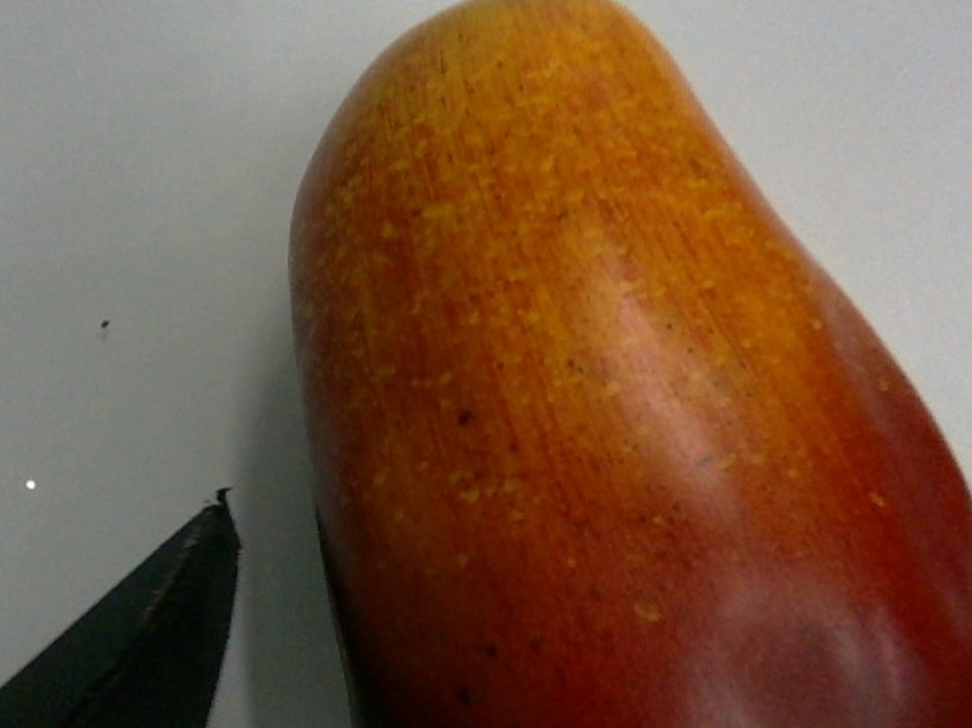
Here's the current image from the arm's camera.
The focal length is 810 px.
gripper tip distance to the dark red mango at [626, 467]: 4.1 centimeters
